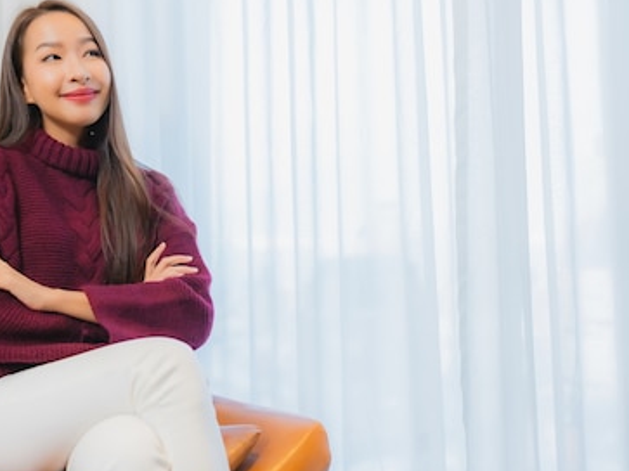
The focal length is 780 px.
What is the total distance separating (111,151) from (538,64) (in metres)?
0.85

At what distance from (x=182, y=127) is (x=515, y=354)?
0.92m

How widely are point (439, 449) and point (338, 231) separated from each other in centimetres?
48

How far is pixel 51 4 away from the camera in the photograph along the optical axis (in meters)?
1.64

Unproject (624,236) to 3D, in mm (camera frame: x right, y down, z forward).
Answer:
(532, 2, 1375)

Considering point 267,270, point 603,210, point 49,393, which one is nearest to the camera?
point 49,393

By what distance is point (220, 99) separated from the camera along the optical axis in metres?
1.79

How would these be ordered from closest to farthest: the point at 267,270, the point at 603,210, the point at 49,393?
the point at 49,393, the point at 603,210, the point at 267,270

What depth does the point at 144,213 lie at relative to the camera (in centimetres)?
155

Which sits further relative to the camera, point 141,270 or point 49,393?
point 141,270

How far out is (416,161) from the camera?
160 centimetres

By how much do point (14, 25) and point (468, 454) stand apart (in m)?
1.27

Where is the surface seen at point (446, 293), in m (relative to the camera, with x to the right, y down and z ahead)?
(0.26, 0.12, 1.58)

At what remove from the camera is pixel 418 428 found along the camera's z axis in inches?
60.9

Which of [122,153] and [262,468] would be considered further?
[122,153]

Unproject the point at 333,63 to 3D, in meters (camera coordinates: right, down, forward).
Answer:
(0.04, -0.37, 1.68)

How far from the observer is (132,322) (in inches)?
52.7

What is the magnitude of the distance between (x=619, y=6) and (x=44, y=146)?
43.3 inches

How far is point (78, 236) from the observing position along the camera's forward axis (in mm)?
1487

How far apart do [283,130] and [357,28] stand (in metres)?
0.27

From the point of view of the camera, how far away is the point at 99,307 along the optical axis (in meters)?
1.32

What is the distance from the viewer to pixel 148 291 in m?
1.36

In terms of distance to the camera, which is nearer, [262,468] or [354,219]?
[262,468]
